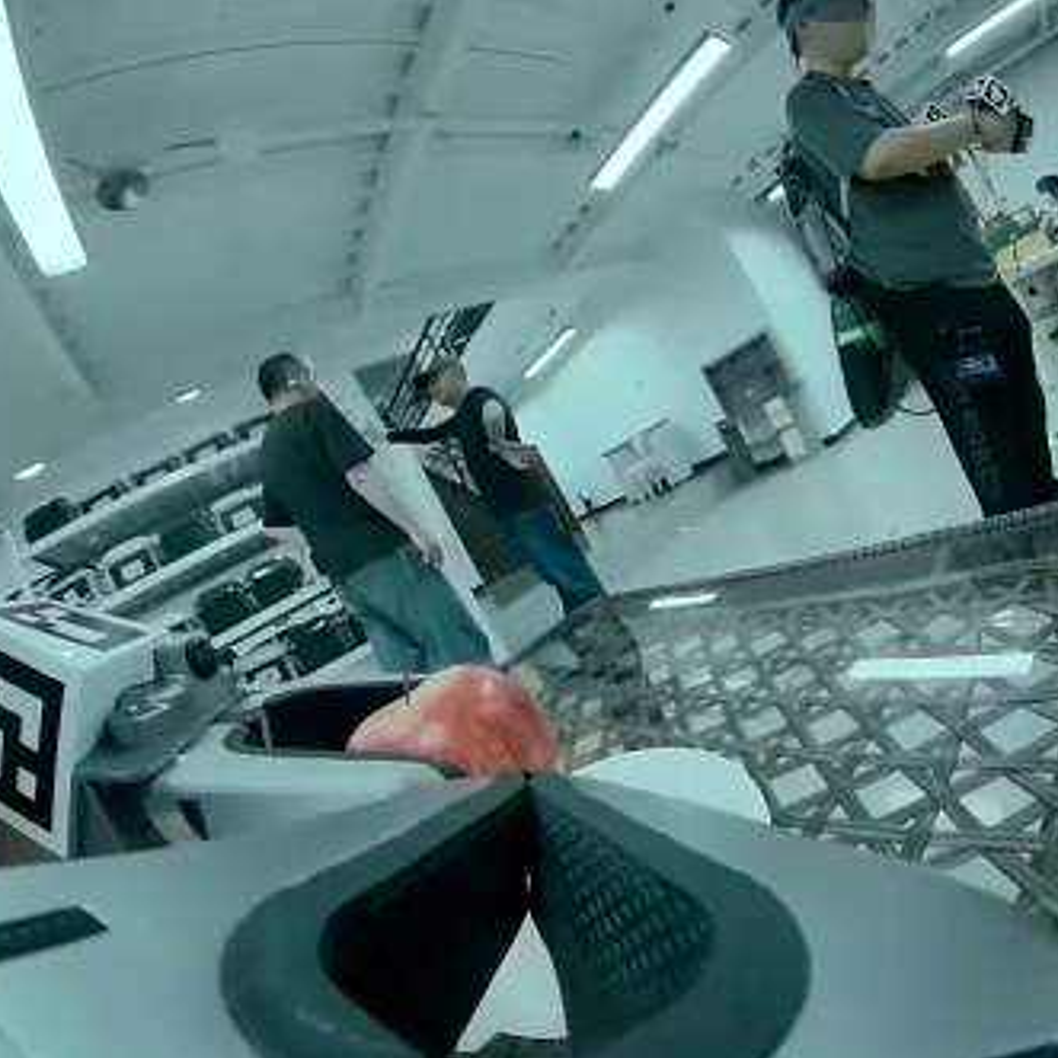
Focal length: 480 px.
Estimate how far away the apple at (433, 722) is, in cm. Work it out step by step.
Real size ≈ 6.7 cm
Endpoints: (365, 722), (551, 722)
Size in pixels = 551 - 365 = 186 px
Distance from the camera = focal length * real size / size in pixels = 480 * 6.7 / 186 = 17.3 cm
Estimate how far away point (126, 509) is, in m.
2.103
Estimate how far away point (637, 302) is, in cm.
500.9
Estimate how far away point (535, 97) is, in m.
2.241
